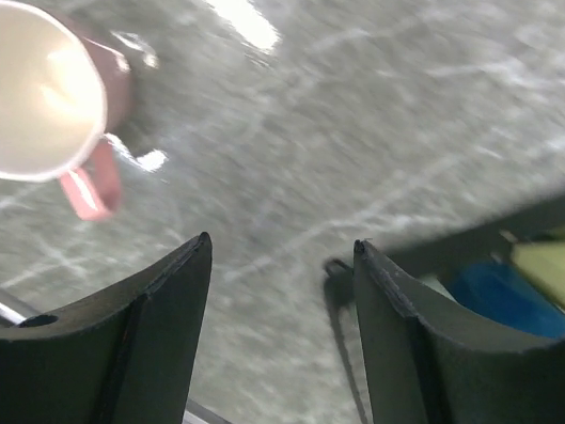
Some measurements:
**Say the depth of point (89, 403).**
Its depth is about 68 mm.

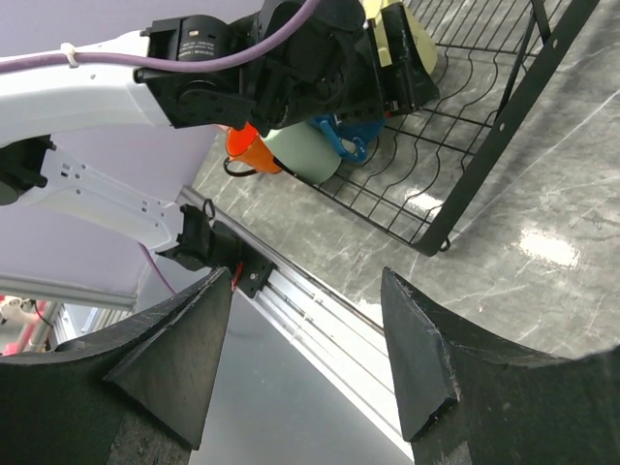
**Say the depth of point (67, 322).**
Its depth is about 1104 mm.

